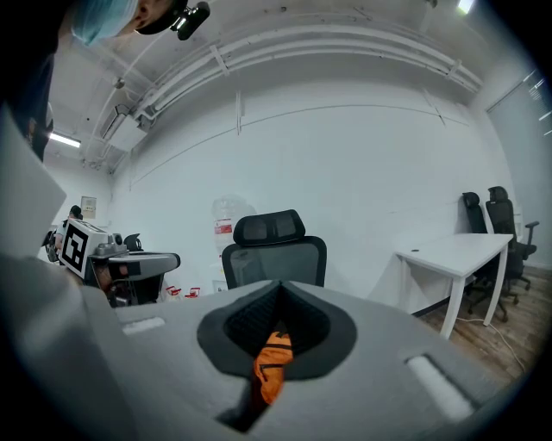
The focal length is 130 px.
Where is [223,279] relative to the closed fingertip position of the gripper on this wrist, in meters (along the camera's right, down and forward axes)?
(-0.370, 0.385, 0.703)

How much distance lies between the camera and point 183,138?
1.388m

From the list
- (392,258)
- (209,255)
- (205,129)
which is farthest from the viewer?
(205,129)

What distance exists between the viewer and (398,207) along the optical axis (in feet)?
2.843

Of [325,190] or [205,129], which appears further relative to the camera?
[205,129]

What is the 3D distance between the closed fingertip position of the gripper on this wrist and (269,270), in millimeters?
565

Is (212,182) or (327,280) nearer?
(327,280)

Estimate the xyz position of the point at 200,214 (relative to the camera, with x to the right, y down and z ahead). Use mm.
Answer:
(-803, -22, 1226)

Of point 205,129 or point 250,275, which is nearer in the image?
point 250,275

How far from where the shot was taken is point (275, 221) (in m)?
0.698

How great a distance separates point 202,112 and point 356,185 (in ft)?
6.852

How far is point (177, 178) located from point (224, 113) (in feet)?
3.247

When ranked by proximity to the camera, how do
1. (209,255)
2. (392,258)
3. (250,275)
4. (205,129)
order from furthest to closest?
(205,129), (209,255), (392,258), (250,275)

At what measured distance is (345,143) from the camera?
988 millimetres

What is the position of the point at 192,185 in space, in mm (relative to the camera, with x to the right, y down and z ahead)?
(-953, -340, 1278)

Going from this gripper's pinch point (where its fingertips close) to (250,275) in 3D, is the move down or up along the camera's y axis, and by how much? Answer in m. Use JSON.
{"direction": "down", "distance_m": 0.254}

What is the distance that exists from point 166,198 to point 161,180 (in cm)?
34.2

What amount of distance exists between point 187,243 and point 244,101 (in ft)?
5.789

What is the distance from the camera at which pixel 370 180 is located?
3.060ft

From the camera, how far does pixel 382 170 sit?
912 mm

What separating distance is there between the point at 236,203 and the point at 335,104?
1363mm

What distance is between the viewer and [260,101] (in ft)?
3.872

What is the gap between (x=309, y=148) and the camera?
105.0 cm

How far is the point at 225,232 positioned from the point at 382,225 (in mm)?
1216

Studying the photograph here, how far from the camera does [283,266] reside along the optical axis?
0.620 metres

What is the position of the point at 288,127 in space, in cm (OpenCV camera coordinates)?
(9.5, -83.8, 109.6)

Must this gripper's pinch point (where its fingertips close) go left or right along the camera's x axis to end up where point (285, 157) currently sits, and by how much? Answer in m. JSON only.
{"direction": "right", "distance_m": 0.065}
